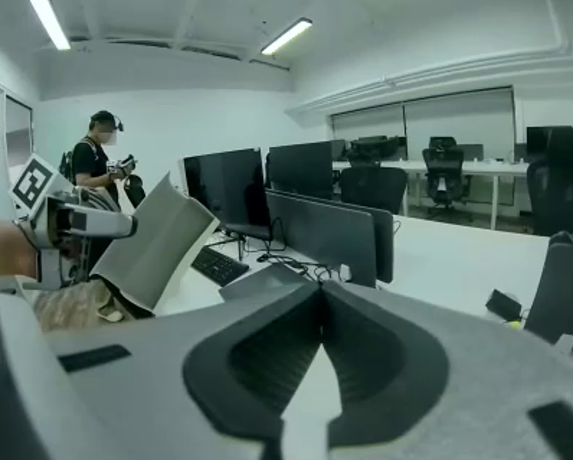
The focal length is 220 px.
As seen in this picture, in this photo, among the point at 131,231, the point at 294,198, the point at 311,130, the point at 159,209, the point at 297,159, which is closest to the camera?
the point at 131,231

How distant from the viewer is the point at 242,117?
429.1 centimetres

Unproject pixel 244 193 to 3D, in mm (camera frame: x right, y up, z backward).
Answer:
(-180, 146, -905)

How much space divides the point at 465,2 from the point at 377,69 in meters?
1.752

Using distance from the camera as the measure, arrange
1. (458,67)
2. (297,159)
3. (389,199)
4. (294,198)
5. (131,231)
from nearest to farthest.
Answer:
(131,231) → (294,198) → (297,159) → (389,199) → (458,67)

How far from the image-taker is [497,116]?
1.899m

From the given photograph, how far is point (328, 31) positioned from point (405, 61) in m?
1.734

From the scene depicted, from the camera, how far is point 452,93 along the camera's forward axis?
7.508ft

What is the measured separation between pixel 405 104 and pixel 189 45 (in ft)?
14.661

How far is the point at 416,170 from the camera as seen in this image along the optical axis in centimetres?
267.9

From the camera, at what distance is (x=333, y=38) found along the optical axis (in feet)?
10.323

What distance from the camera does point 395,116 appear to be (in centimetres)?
327.0

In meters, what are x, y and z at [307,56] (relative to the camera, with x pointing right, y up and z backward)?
(0.370, 3.941, -3.959)

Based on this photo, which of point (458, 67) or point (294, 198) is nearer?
point (294, 198)

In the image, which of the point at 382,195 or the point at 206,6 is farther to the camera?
the point at 206,6

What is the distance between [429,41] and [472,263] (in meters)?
3.265

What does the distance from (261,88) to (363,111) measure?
248.7 cm

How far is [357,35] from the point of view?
2718mm

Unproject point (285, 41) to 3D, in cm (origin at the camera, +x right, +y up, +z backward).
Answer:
(-11.5, 290.7, -259.0)

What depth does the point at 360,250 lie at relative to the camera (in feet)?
2.108

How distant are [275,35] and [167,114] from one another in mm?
2616

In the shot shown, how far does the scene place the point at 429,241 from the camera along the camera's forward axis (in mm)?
833

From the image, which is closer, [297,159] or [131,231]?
[131,231]
